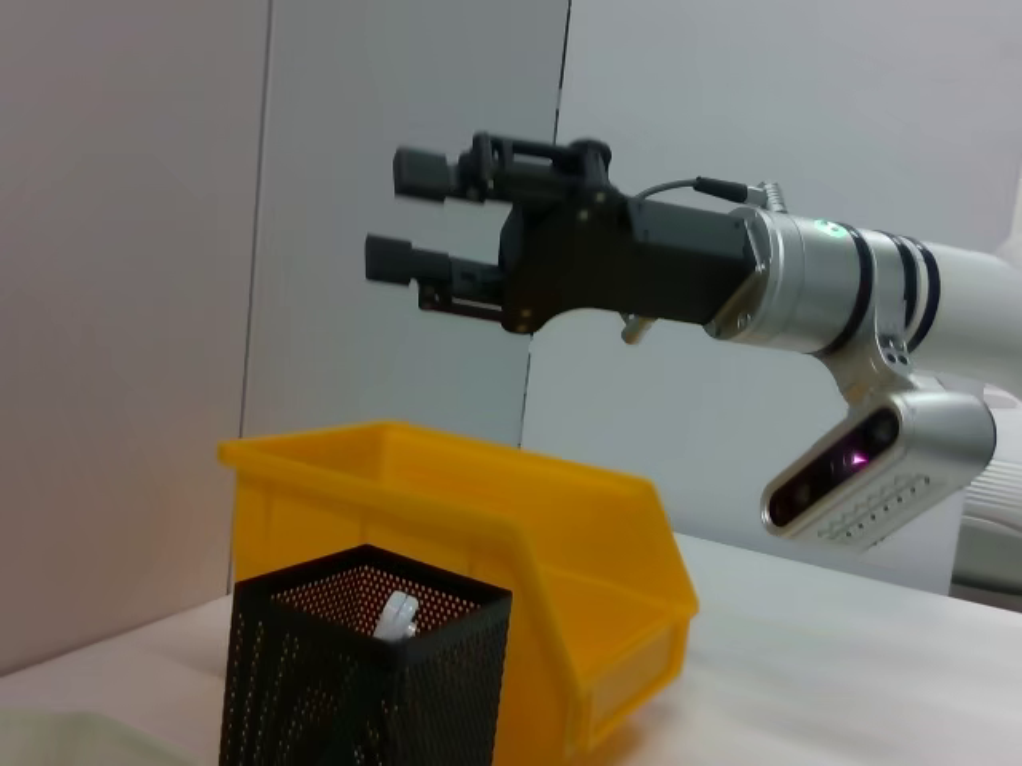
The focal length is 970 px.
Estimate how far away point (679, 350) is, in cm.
91.6
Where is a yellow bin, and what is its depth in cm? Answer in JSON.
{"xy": [577, 538], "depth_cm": 54.5}
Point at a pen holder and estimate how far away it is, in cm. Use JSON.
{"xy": [324, 693], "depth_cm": 31.6}
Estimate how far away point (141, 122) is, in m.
0.516
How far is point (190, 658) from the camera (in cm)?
53.2
